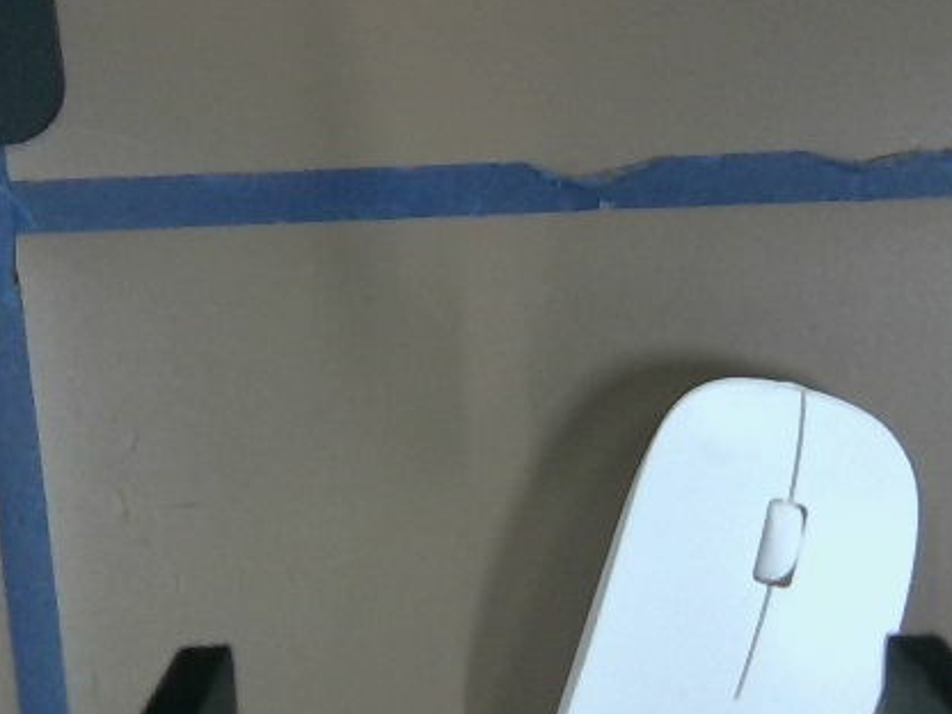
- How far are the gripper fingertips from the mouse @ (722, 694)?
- roughly 0.05 m
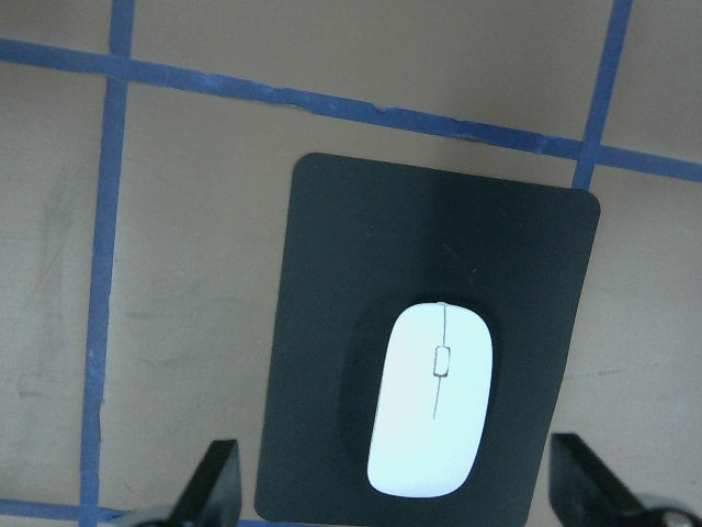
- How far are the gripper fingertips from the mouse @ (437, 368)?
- roughly 0.12 m
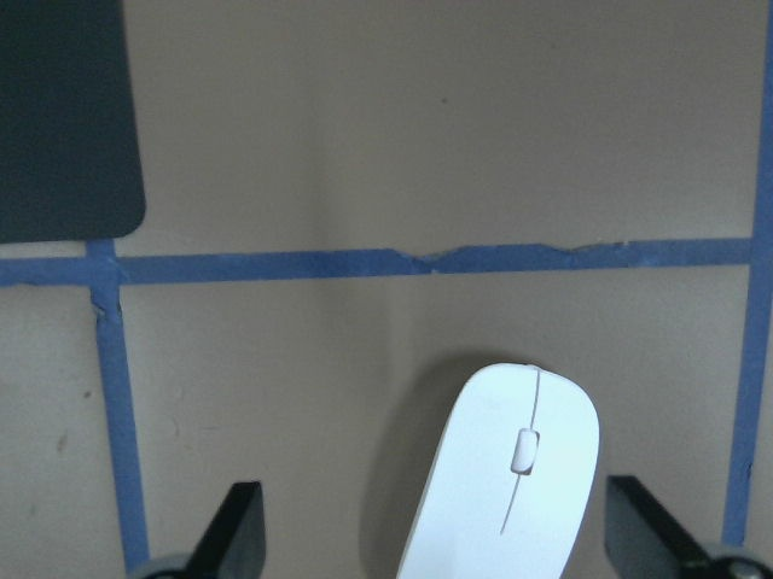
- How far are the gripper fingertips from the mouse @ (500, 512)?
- roughly 0.05 m
